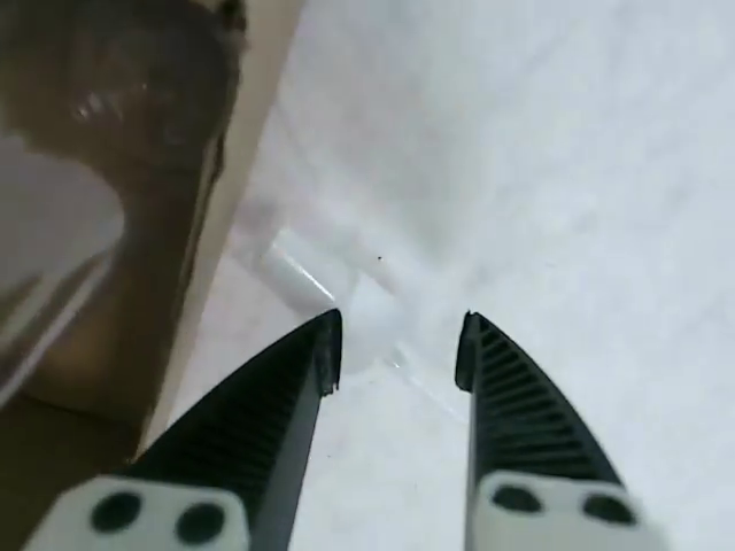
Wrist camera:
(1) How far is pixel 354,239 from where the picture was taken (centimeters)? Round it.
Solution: 14 cm.
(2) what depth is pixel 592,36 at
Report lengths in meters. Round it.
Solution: 0.12 m.
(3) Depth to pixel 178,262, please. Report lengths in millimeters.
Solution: 149 mm.
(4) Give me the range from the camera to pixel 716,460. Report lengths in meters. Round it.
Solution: 0.18 m.
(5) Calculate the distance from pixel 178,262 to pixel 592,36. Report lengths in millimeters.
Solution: 121 mm.
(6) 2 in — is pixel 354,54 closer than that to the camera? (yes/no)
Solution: No.
